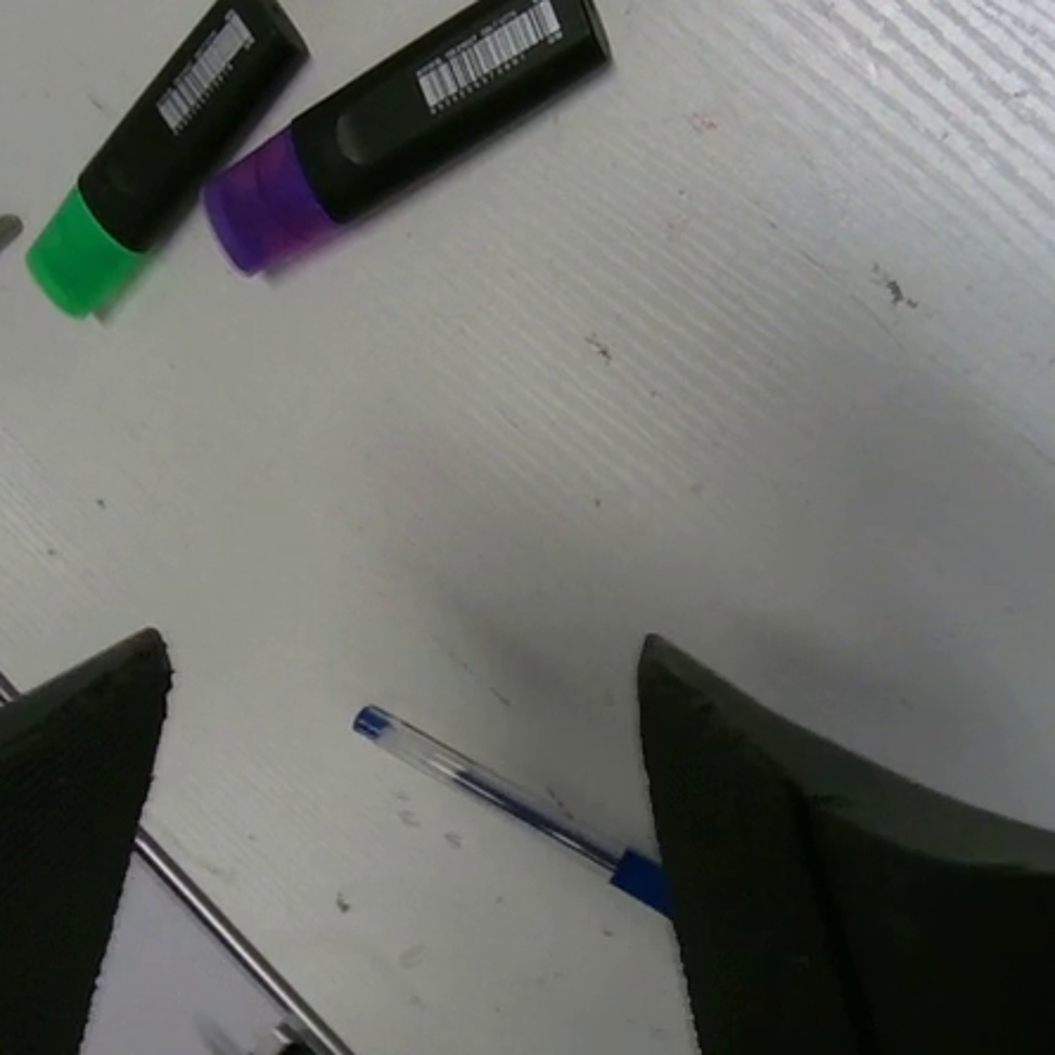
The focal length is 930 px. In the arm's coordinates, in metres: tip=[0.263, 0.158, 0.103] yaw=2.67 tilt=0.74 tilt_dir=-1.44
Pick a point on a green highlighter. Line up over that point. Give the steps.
Green highlighter: at (240, 55)
Spot straight below the gripper: (590, 519)
Offset right in the image ~ -0.090 m
Offset up in the image ~ 0.109 m
Image right, in the arm's axes = (cos(yaw), sin(yaw)) = (cos(2.67), sin(2.67)) = (-0.891, 0.454)
Image up, in the arm's axes = (-sin(yaw), cos(yaw)) = (-0.454, -0.891)
Move = offset right * image right + offset up * image up = -0.090 * (-0.891, 0.454) + 0.109 * (-0.454, -0.891) = (0.031, -0.138) m
Goal = tip + move = (0.263, 0.158) + (0.031, -0.138) = (0.294, 0.020) m
Length of the move = sqrt(0.031**2 + (-0.138)**2) = 0.141 m
Lined up to begin with (within 0.02 m)? 0.141 >= 0.02, so no
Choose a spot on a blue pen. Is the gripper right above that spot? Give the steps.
Blue pen: at (636, 873)
Spot straight below the gripper: (590, 519)
Offset right in the image ~ 0.019 m
Offset up in the image ~ -0.095 m
Image right, in the arm's axes = (cos(yaw), sin(yaw)) = (cos(2.67), sin(2.67)) = (-0.891, 0.454)
Image up, in the arm's axes = (-sin(yaw), cos(yaw)) = (-0.454, -0.891)
Move = offset right * image right + offset up * image up = 0.019 * (-0.891, 0.454) + (-0.095) * (-0.454, -0.891) = (0.026, 0.093) m
Goal = tip + move = (0.263, 0.158) + (0.026, 0.093) = (0.289, 0.251) m
Length of the move = sqrt(0.026**2 + 0.093**2) = 0.097 m
Lined up (within 0.02 m)? 0.097 >= 0.02, so no
